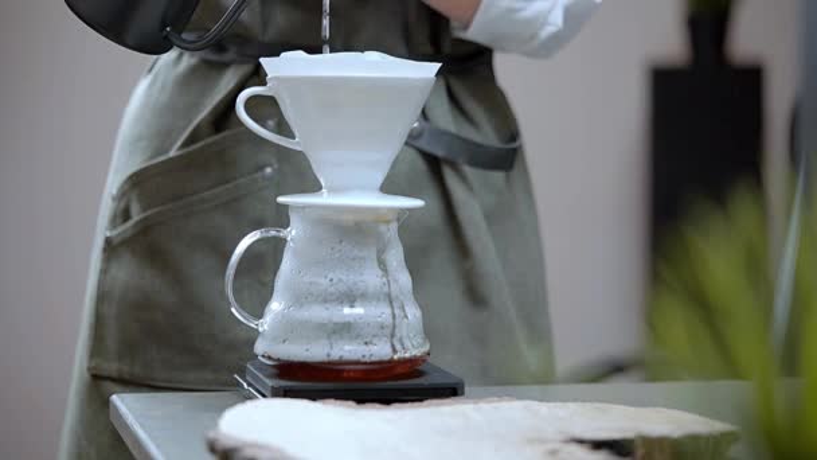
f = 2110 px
Which is the far one, the digital scale or pixel (199,240)? pixel (199,240)
Tell me whether the white ceramic dripper is closer to the camera than pixel (274,30). Return a boolean. true
depth from camera for pixel (139,148)
(Unit: meters) Round it. 1.9
Please determine how far apart the digital scale at pixel (352,389) and the white ceramic dripper at pixel (344,110) are. (Unit: meters) Round it. 0.2
